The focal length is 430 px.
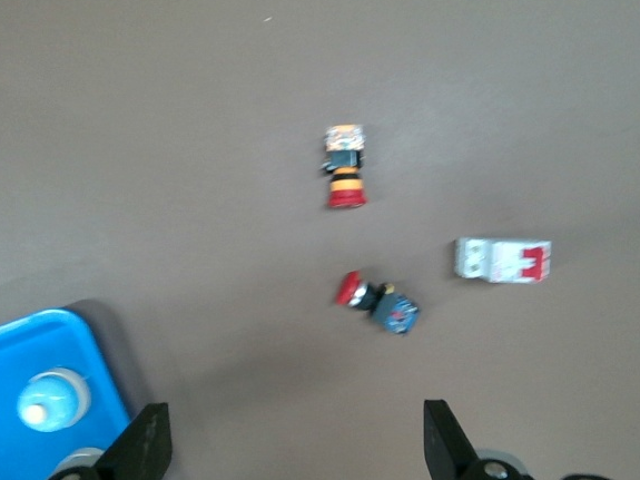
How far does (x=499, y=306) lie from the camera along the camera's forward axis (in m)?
0.452

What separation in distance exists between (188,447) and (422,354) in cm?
27.8

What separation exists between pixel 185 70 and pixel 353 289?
27.9 centimetres

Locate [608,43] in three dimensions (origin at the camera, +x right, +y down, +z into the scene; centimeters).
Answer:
(28.9, -19.6, 42.9)

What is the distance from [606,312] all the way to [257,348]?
37.4 cm

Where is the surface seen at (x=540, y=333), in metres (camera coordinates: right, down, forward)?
(0.236, 0.100, 0.452)

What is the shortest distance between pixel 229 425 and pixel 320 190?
10.83 inches

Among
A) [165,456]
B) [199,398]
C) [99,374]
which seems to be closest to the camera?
[165,456]

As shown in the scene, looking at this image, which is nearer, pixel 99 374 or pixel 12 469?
pixel 99 374

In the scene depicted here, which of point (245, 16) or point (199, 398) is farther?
point (199, 398)

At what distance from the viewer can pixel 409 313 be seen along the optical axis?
1.401 feet

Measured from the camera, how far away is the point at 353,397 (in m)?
0.463

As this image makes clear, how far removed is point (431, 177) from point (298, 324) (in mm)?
207

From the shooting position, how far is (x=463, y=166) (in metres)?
0.441

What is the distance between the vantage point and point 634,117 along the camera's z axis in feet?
1.421

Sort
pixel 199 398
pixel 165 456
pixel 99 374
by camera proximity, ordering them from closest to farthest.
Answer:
1. pixel 165 456
2. pixel 99 374
3. pixel 199 398

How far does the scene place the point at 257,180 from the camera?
44.9cm

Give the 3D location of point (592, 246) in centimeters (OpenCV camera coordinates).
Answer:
(28.6, 0.7, 44.4)

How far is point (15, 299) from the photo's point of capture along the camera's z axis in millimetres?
463

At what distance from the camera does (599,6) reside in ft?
1.400

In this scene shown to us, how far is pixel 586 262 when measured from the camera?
0.445m

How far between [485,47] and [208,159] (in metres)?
0.303

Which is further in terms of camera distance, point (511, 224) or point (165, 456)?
point (511, 224)
